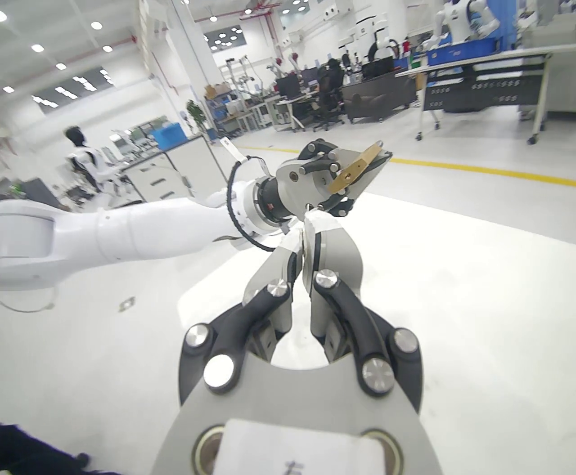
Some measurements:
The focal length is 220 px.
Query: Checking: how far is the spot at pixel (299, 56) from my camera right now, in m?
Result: Around 5.948 m.
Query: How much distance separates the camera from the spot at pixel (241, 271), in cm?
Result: Approximately 56.2 cm.
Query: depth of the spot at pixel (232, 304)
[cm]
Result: It's about 48.0 cm away.
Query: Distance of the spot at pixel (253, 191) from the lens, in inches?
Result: It's 10.9 in away.
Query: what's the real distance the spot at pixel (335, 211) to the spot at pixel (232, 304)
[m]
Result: They're about 0.359 m apart.
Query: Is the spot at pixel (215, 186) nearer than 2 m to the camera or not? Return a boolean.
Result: false
